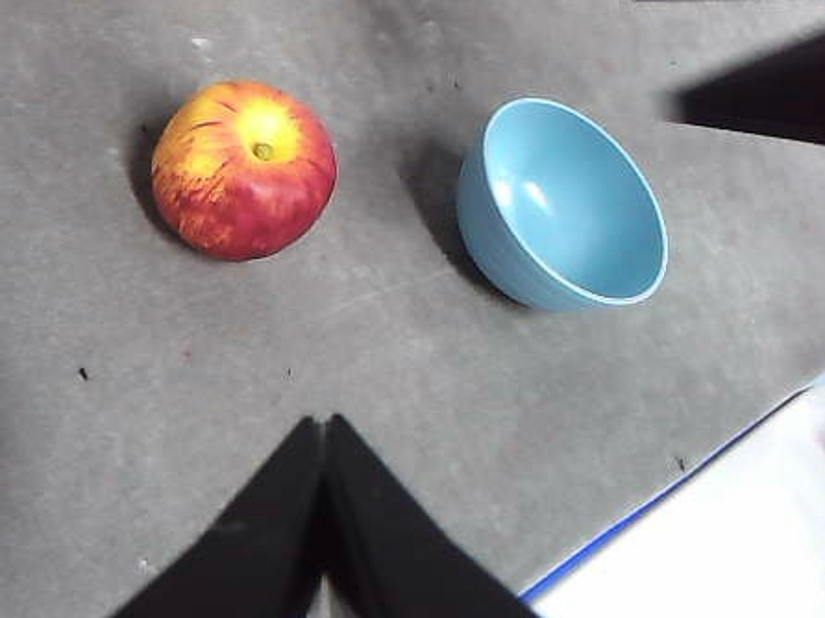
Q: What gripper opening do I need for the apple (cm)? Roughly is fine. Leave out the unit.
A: 7
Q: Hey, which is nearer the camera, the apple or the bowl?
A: apple
